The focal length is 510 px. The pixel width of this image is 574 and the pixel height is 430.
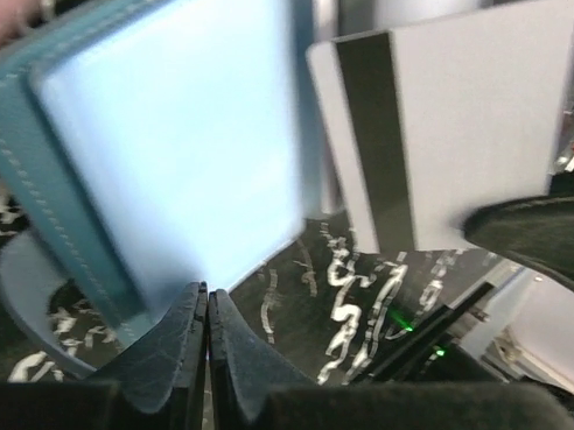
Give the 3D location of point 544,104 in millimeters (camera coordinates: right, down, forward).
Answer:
(60, -26, 130)

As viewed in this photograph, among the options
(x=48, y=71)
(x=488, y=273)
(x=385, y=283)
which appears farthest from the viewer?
(x=488, y=273)

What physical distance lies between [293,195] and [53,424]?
133 millimetres

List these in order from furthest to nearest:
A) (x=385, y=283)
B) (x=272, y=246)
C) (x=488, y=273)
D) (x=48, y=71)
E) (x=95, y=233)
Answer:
1. (x=488, y=273)
2. (x=385, y=283)
3. (x=272, y=246)
4. (x=95, y=233)
5. (x=48, y=71)

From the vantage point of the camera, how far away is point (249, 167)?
136 millimetres

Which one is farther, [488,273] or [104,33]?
[488,273]

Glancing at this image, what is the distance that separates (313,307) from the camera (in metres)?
0.250

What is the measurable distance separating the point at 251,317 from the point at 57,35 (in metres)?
0.149

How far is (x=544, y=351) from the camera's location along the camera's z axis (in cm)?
74.8

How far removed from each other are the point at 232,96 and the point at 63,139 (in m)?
0.042

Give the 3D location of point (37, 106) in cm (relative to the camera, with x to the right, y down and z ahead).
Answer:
(-4.5, -2.0, 8.6)

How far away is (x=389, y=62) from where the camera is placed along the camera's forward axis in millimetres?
123

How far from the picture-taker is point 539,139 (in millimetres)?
137

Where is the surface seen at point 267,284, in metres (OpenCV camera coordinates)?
(-0.008, 0.028, 0.205)

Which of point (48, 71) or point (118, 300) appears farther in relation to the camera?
point (118, 300)

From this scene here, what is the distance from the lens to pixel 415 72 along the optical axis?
0.409 feet

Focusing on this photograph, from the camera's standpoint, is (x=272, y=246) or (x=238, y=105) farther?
(x=272, y=246)

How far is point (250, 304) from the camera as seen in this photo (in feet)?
0.667

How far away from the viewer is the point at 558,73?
0.407ft

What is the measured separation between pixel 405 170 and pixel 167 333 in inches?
3.27

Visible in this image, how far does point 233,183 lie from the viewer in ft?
0.445

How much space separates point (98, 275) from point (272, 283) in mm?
97
